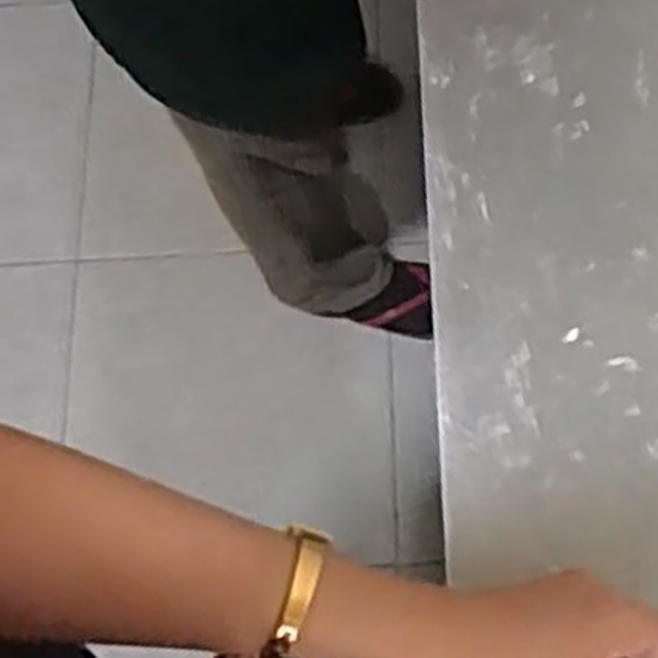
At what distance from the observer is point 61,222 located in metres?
1.470

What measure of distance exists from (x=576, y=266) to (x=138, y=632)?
270 mm

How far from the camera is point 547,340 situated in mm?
532

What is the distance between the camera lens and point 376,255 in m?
1.306

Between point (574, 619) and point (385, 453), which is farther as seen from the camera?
point (385, 453)

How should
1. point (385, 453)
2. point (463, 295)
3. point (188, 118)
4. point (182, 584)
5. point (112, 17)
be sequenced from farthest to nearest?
point (385, 453)
point (188, 118)
point (112, 17)
point (463, 295)
point (182, 584)

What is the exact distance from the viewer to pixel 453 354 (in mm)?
534

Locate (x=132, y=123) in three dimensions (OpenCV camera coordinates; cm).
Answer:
(-25.5, -27.0, 144.8)

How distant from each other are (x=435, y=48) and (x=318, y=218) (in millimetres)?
489

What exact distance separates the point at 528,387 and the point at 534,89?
164 millimetres

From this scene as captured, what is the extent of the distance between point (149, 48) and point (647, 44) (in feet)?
1.316

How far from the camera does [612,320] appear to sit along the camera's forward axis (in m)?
0.530

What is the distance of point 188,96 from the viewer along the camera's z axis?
874 millimetres

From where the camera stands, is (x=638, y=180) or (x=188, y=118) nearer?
(x=638, y=180)

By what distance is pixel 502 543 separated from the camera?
0.510 m

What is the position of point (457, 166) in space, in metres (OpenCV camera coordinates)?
(0.066, -0.084, 0.561)

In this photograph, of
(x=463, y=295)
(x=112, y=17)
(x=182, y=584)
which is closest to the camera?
(x=182, y=584)

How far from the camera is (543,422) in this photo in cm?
51.9

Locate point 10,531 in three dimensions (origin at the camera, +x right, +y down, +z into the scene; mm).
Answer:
(-101, 63, 374)

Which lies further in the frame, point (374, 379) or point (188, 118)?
point (374, 379)

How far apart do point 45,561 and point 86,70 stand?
1.195 meters

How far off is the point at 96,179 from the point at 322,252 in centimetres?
45.4

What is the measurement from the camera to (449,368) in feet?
1.746
